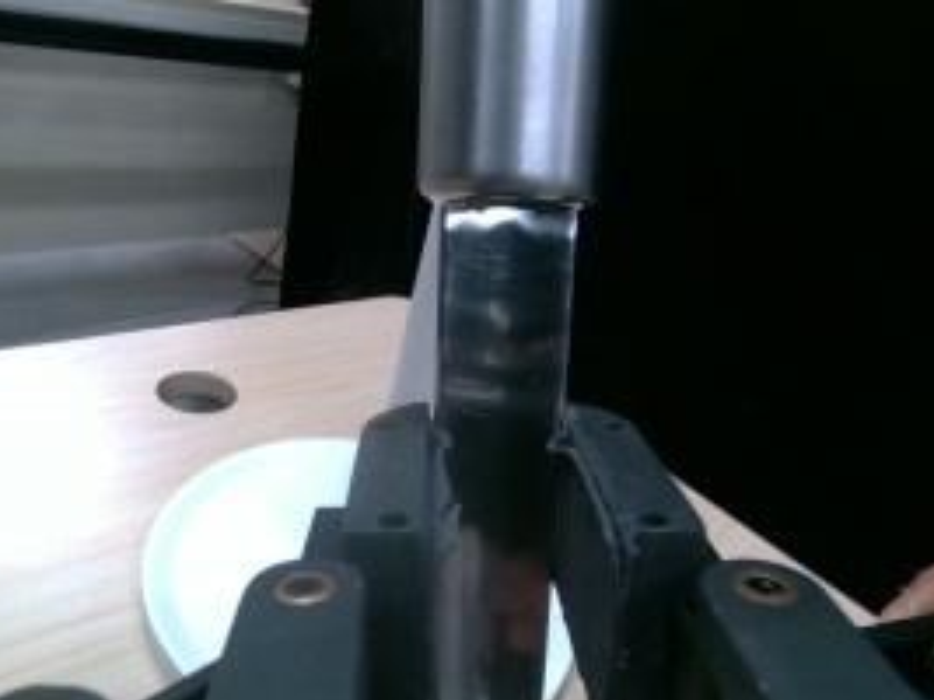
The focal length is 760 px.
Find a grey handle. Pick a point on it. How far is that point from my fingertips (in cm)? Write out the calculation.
Where the fingertips would meet: pixel (489, 463), depth ≈ 11.2 cm
Grey handle: pixel (512, 89), depth ≈ 9.3 cm
Forward = object depth - fingertip depth = 9.3 - 11.2 = -1.9 cm
Right of the fingertips ≈ 0.1 cm
Down from the fingertips ≈ -4.7 cm
Total distance = √(forward² + right² + down²) = √((-1.9)² + 0.1² + (-4.7)²) = 5.1 cm
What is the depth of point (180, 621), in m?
0.31
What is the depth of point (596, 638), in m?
0.08
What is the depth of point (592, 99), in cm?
9.7
